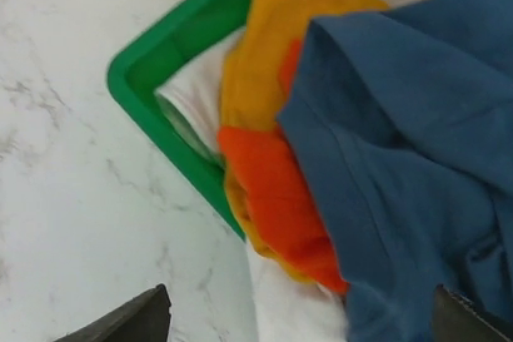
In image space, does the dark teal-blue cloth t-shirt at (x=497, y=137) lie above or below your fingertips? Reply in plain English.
The dark teal-blue cloth t-shirt at (x=497, y=137) appears above the fingertips in the frame.
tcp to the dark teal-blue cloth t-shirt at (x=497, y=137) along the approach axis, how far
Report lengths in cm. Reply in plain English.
Still 7.0 centimeters.
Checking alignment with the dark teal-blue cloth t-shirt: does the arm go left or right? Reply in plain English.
My answer: right.
